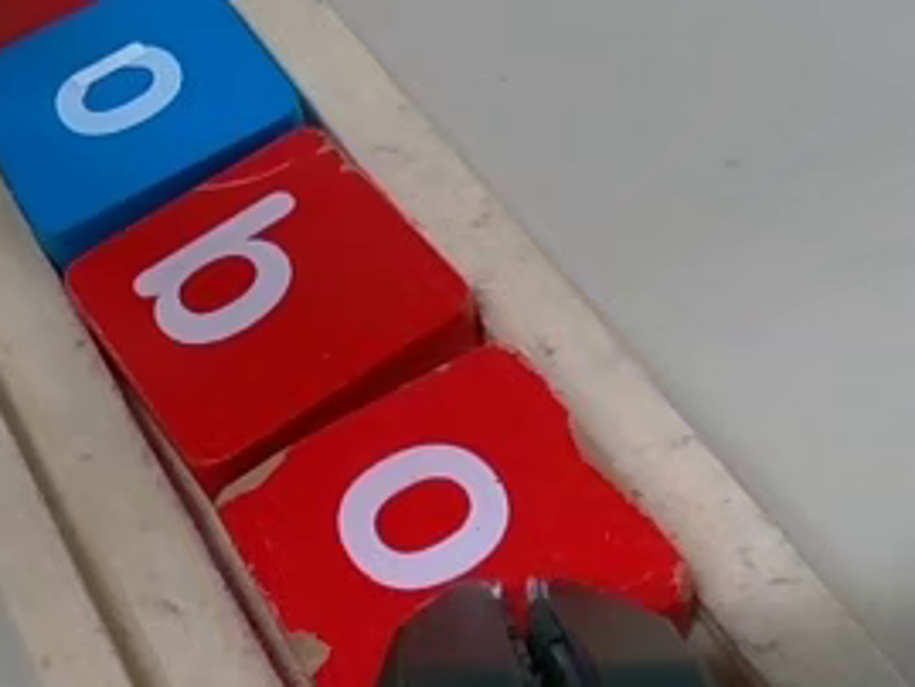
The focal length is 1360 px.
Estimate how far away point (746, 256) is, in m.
0.131
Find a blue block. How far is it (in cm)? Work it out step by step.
Pixel: (107, 113)
Opposite edges: (5, 172), (247, 26)
Apparent span = √((247 − 5)² + (172 − 26)²) = 283 px
Real span ≈ 3.0 cm
Depth = focal length × real span ÷ apparent span = 1360 × 3.0 ÷ 283 = 14.4 cm
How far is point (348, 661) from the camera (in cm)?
10.1
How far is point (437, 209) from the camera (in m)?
0.139
